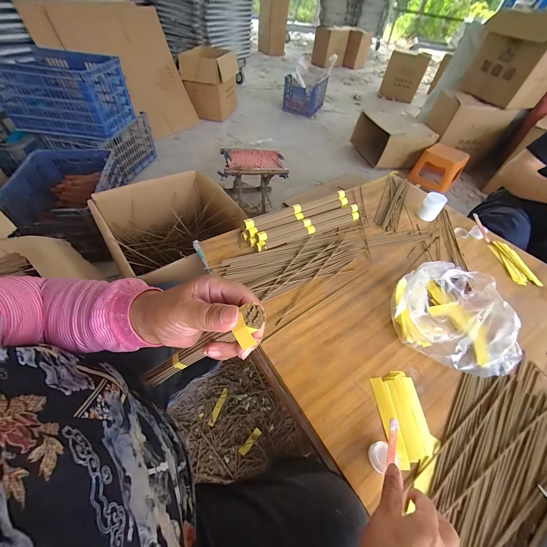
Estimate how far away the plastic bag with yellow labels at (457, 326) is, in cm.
46.8
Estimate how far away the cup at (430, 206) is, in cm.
71.4
